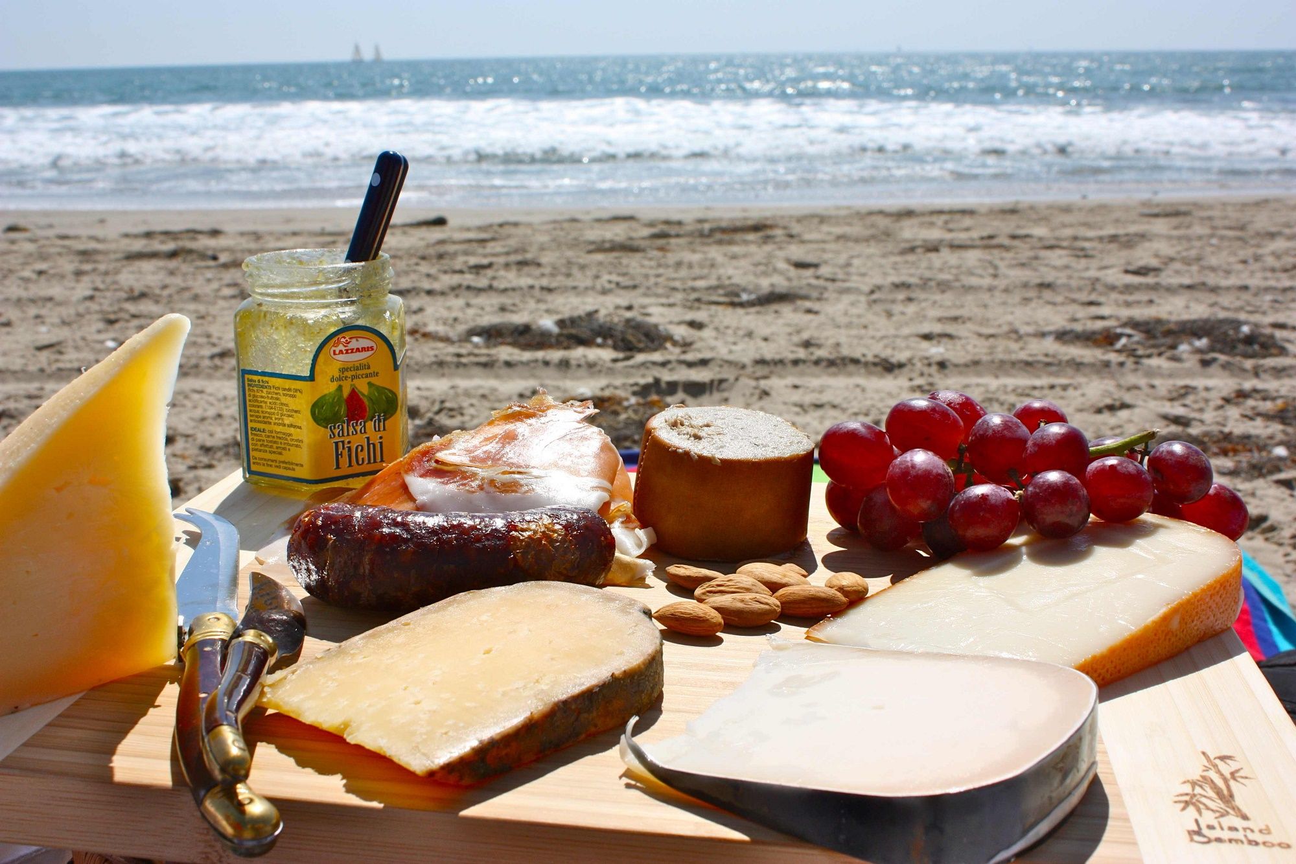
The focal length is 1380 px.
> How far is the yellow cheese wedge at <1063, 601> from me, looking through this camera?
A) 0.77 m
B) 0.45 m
B
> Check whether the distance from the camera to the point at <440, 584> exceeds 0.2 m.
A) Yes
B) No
A
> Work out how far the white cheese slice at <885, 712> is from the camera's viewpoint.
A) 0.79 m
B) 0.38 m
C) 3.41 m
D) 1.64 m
B
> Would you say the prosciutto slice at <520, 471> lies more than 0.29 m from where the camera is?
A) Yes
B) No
A
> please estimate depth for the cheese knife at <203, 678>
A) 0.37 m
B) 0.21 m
A
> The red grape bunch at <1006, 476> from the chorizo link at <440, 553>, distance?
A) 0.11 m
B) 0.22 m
B
